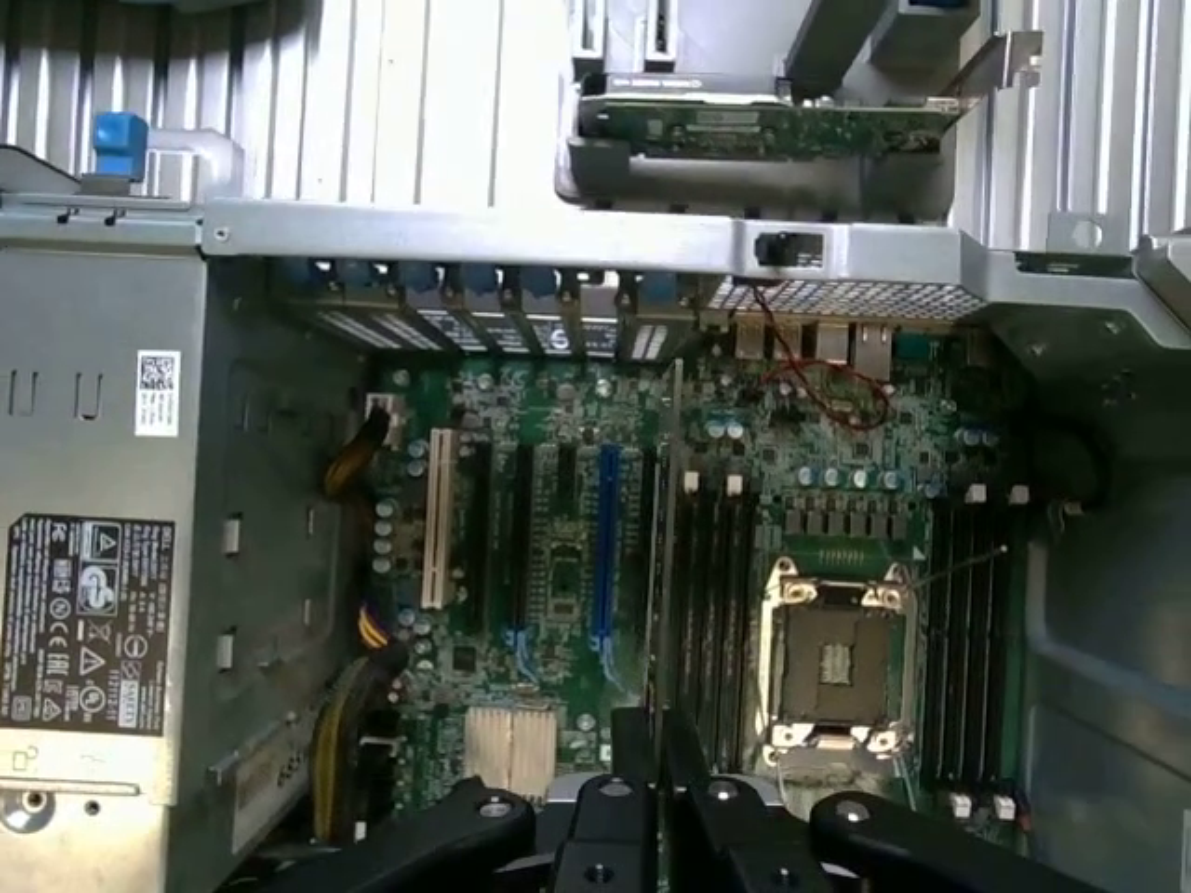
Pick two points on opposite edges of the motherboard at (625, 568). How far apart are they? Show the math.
Real span ≈ 31.5 cm
Endpoints: (371, 557), (1010, 587)
Span in the image = sqrt((1010 - 371)^2 + (587 - 557)^2) = 640 px
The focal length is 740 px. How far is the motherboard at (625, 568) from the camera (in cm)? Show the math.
Distance from the camera = focal length * real span / span in the image = 740 * 31.5 / 640 = 36.4 cm
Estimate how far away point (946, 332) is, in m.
0.345
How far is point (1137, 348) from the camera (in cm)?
24.0
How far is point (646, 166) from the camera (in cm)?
37.9
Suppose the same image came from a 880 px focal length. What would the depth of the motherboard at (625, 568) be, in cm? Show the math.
Distance from the camera = focal length * real span / span in the image = 880 * 31.5 / 640 = 43.3 cm
